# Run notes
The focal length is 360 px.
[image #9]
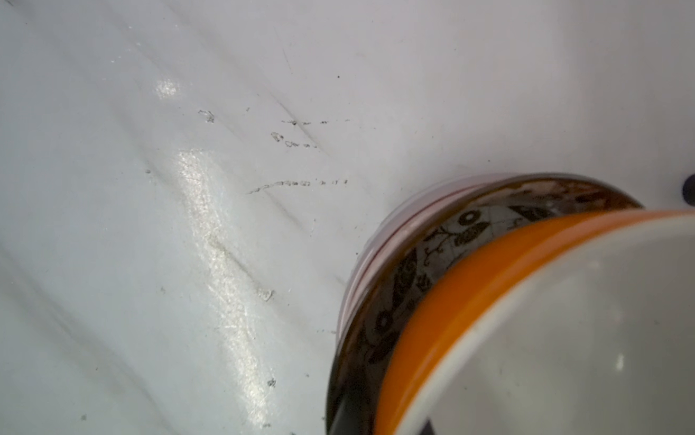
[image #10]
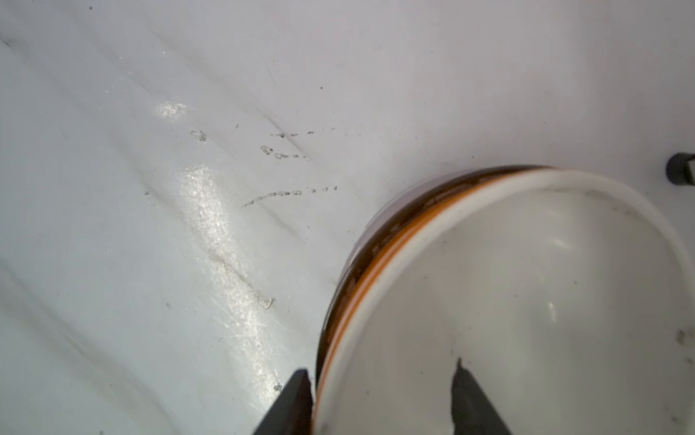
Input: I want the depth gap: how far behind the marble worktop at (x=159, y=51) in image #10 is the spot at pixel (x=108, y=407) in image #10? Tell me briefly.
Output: It's 0.034 metres farther away.
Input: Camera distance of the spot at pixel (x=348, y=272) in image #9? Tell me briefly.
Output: It's about 0.187 metres away.
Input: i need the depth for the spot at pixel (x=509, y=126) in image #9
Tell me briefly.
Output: The camera is 0.169 metres from the spot at pixel (x=509, y=126) in image #9.
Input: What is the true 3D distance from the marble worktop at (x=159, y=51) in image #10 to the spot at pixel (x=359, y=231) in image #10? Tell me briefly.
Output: Just about 0.132 metres.
